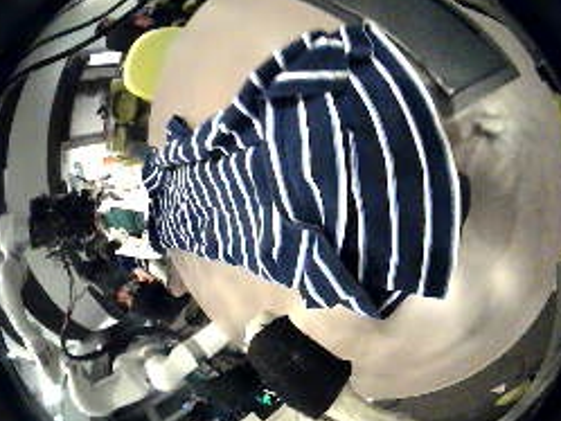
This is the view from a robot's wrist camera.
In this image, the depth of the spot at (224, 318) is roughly 37 cm.
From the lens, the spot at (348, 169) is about 13 cm away.
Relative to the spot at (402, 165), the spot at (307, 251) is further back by 4 cm.
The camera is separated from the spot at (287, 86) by 13 cm.
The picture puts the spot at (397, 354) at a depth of 13 cm.
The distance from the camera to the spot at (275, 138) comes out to 15 cm.
